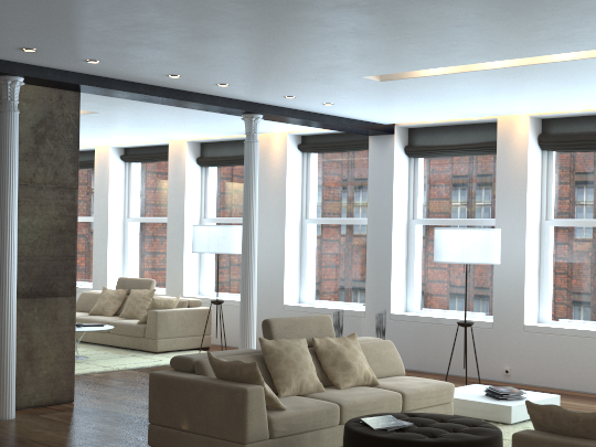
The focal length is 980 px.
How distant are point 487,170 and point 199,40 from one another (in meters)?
5.52

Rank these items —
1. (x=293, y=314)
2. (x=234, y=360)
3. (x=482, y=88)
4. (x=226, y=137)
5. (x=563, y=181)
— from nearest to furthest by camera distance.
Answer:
(x=234, y=360) → (x=482, y=88) → (x=563, y=181) → (x=293, y=314) → (x=226, y=137)

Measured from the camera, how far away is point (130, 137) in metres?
14.3

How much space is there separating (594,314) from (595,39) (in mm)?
4713

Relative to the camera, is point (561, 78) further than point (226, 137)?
No

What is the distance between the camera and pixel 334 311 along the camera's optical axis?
12.7 metres

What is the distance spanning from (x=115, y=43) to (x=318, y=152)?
248 inches

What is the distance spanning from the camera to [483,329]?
36.9 ft

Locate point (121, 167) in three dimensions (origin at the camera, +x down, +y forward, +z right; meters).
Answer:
(-0.92, 16.09, -2.89)

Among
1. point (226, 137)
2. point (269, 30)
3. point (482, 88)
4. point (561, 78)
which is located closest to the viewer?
point (269, 30)

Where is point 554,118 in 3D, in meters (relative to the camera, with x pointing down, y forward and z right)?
(-1.18, 11.04, 2.88)

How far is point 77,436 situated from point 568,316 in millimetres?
5807

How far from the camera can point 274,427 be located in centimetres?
665

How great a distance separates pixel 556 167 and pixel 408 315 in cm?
250

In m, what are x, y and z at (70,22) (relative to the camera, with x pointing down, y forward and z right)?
(-1.34, 6.57, -1.53)

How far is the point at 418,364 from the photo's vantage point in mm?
11811

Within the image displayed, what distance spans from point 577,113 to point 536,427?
6.08 metres

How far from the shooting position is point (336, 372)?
25.6 feet

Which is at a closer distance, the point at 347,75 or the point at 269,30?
the point at 269,30

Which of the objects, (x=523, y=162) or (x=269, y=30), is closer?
(x=269, y=30)

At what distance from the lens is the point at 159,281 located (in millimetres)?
15528

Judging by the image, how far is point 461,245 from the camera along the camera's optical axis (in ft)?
33.0

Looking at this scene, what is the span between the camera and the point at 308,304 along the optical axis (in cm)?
1344
